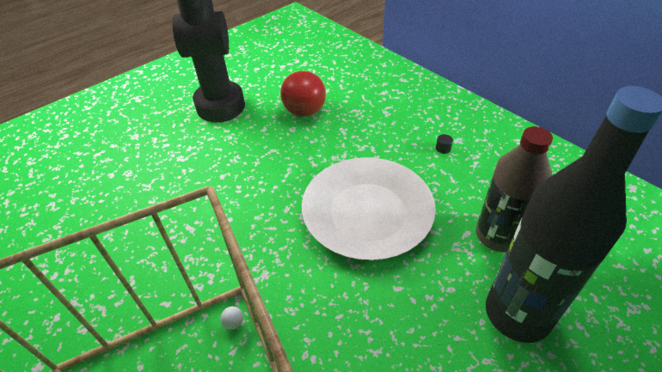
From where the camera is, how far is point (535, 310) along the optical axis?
44.5cm

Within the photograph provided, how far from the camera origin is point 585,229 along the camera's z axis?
13.97 inches

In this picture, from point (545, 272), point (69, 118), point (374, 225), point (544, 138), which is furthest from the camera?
point (69, 118)

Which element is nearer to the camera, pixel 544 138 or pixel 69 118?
pixel 544 138

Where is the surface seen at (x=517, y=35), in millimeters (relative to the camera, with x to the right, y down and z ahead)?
(436, -353, 1047)

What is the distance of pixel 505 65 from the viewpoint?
1.113 meters

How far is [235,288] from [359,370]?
0.577ft

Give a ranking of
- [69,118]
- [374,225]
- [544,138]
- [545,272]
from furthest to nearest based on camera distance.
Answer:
[69,118] → [374,225] → [544,138] → [545,272]

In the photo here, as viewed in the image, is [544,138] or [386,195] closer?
[544,138]

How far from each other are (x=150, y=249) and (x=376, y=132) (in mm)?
384

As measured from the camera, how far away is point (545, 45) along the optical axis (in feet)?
3.305

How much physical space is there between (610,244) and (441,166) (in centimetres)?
33.6

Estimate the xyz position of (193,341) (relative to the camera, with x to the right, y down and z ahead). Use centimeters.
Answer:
(-15.4, 17.4, 51.0)

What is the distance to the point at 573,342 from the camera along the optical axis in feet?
1.620

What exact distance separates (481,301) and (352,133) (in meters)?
0.339

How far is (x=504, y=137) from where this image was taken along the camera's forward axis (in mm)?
724

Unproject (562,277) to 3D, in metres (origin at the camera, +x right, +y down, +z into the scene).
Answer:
(0.205, 0.081, 0.396)

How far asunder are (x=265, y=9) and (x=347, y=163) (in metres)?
2.266

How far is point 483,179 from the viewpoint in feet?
2.179

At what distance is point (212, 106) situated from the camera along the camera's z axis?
74.7cm

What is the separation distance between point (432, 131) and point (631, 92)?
1.439 ft

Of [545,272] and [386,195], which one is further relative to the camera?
[386,195]

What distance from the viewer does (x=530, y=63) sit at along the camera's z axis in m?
1.057
